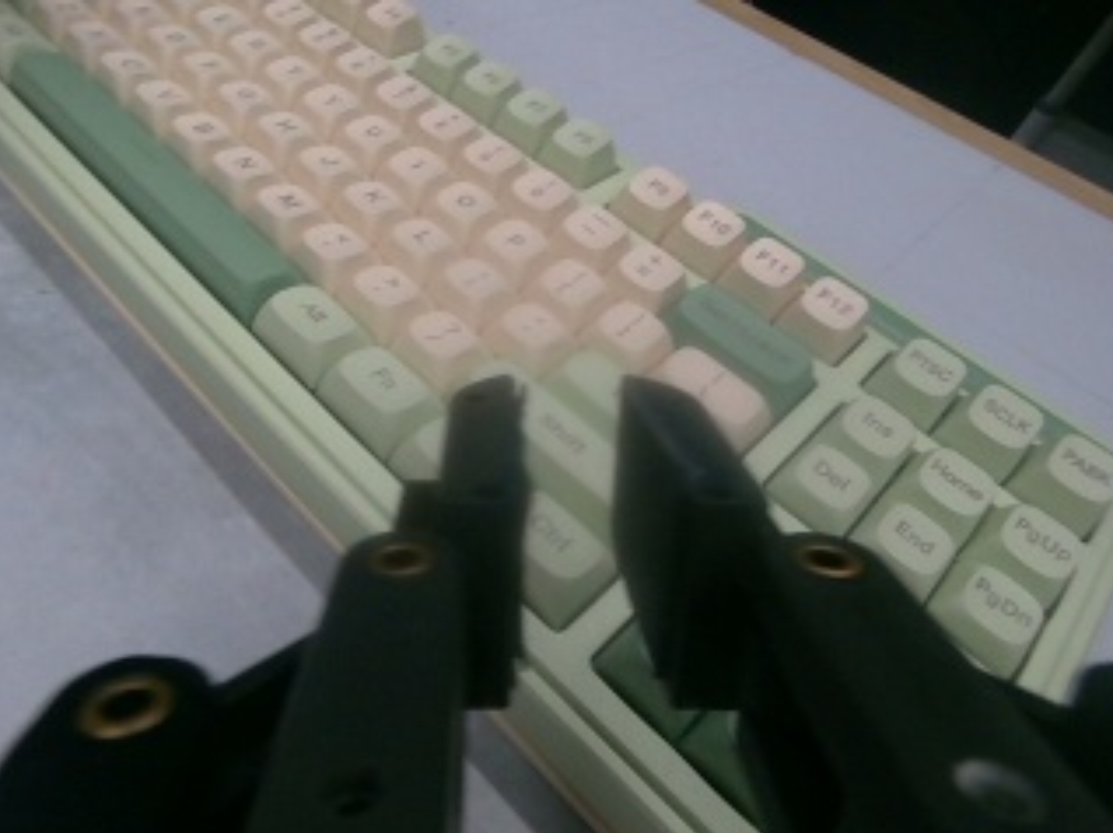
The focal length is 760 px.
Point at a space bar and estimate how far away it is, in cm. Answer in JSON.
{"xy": [232, 257], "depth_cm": 17.1}
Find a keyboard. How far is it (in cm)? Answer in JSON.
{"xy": [369, 232], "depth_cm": 18.9}
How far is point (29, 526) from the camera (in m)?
0.149
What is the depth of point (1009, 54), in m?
1.365
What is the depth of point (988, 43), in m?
1.384
